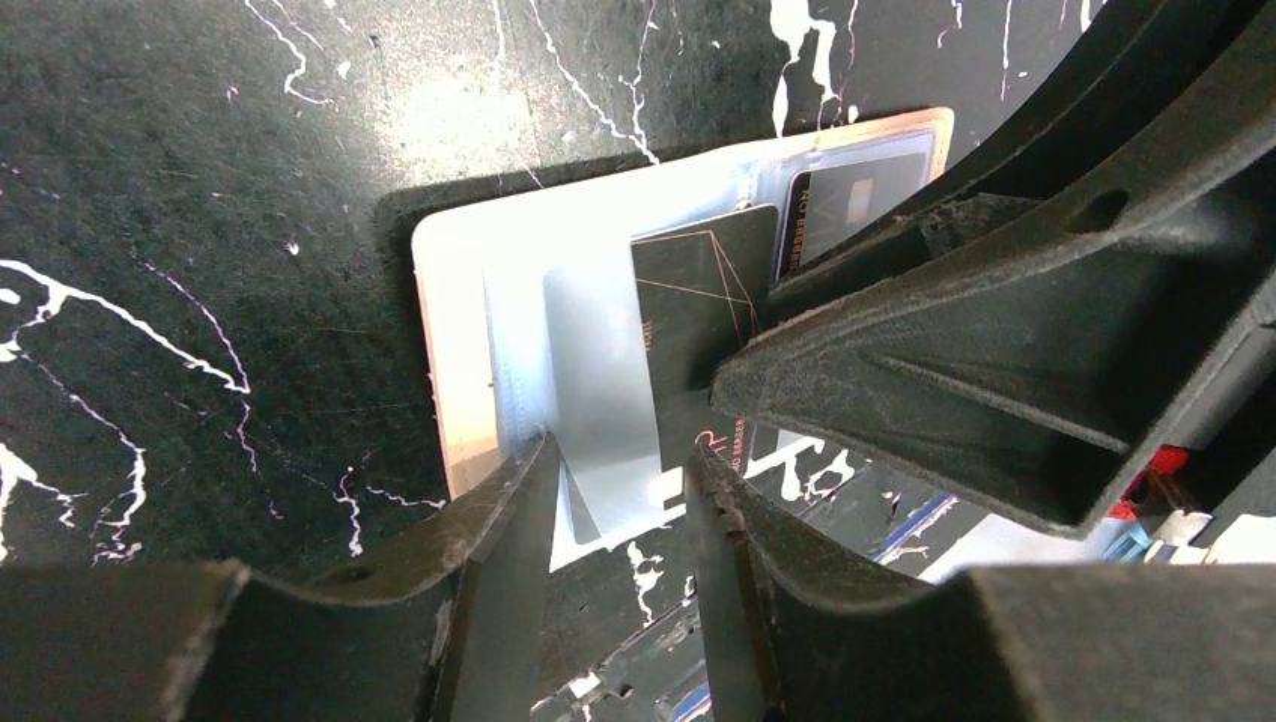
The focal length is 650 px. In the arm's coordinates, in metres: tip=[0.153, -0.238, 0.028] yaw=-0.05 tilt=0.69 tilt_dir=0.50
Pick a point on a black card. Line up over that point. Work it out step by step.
Black card: pixel (706, 262)
Spot straight below the gripper: (603, 433)
Gap right in the picture: about 0.028 m
Gap up in the picture: about 0.037 m
Picture right, in the arm's axes = (cos(yaw), sin(yaw)) = (cos(-0.05), sin(-0.05)) = (0.999, -0.050)
Picture up, in the arm's axes = (-sin(yaw), cos(yaw)) = (0.050, 0.999)
Move = gap right * picture right + gap up * picture up = 0.028 * (0.999, -0.050) + 0.037 * (0.050, 0.999) = (0.030, 0.036) m
New position = tip + move = (0.153, -0.238) + (0.030, 0.036) = (0.183, -0.202) m
Length of the move = sqrt(0.030^2 + 0.036^2) = 0.047 m
Lined up before moving (within 0.02 m)? 0.047 >= 0.02, so no
